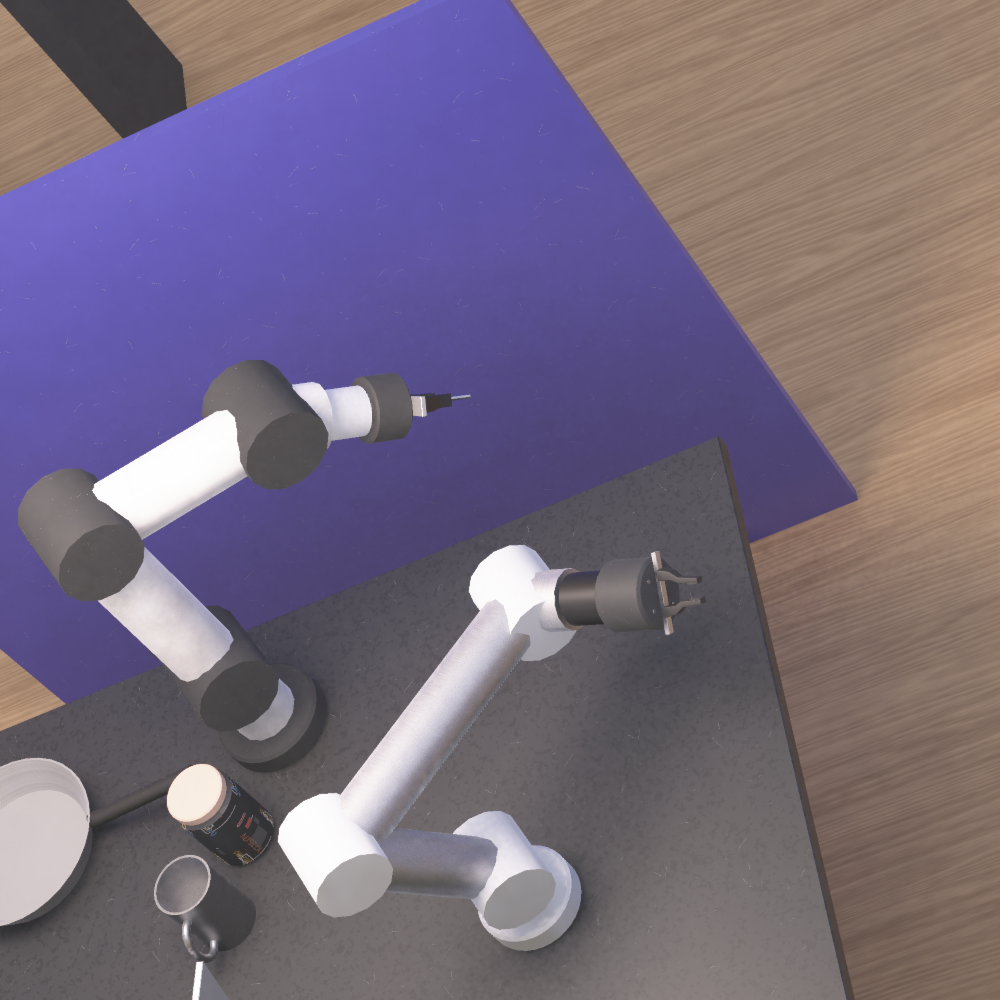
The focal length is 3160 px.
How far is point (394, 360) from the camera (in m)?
4.223
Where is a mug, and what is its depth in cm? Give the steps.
Position in the image: (204, 906)
Edge pixels: (175, 860), (234, 947)
Apparent span = √((234 − 175)² + (947 − 860)²) = 105 px
True span ≈ 13.0 cm
Distance = focal length × true span / apparent span = 3160 × 13.0 / 105 = 391.2 cm
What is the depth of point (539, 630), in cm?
362.5
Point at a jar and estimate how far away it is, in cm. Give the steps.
Position in the image: (220, 814)
Edge pixels: (176, 777), (262, 851)
Apparent span = √((262 − 176)² + (851 − 777)²) = 113 px
True span ≈ 14.6 cm
Distance = focal length × true span / apparent span = 3160 × 14.6 / 113 = 408.3 cm
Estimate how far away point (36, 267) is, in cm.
398.6
